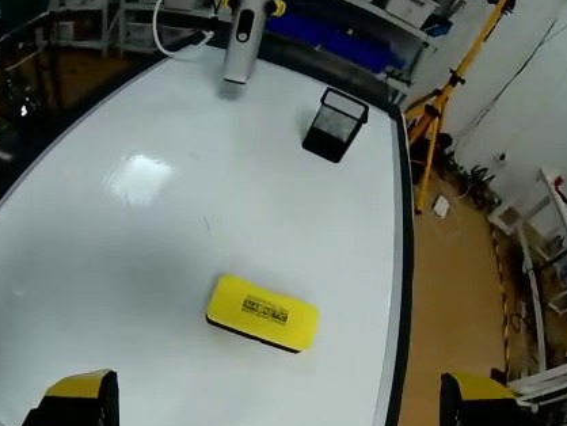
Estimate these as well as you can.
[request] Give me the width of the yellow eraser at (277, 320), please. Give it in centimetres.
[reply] Something like 5.1 centimetres.
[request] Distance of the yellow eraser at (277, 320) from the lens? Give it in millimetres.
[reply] Approximately 281 millimetres.
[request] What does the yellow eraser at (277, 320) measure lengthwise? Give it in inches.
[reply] I'd put the yellow eraser at (277, 320) at 4.3 inches.
